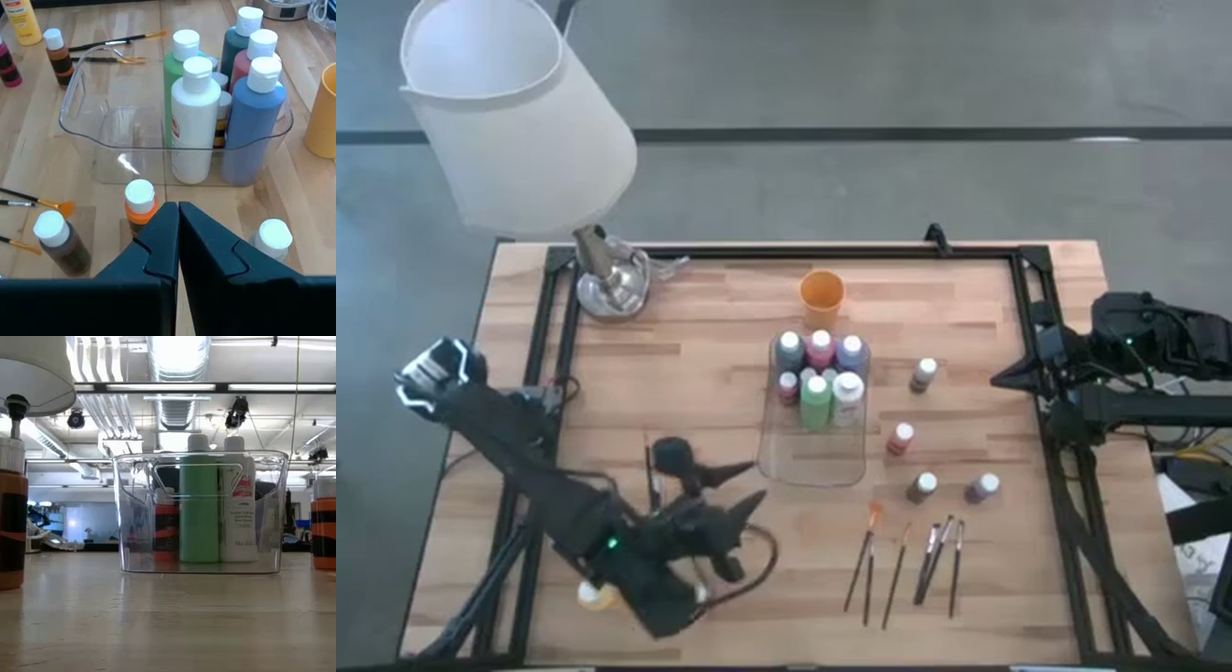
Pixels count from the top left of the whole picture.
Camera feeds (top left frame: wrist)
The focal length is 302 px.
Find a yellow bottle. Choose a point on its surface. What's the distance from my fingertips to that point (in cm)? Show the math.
Where the fingertips would meet: at (184, 217), depth ~ 10.9 cm
Yellow bottle: at (23, 19), depth ~ 58.3 cm
Ahead = object depth - fingertip depth = 58.3 - 10.9 = 47.4 cm
Right of the fingertips ~ -26.9 cm
Down from the fingertips ~ -30.6 cm
Total distance = sqrt(ahead**2 + right**2 + down**2) = sqrt(47.4**2 + (-26.9)**2 + (-30.6)**2) = 62.5 cm
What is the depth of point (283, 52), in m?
0.556
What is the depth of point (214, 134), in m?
0.341
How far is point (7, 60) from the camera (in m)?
0.504
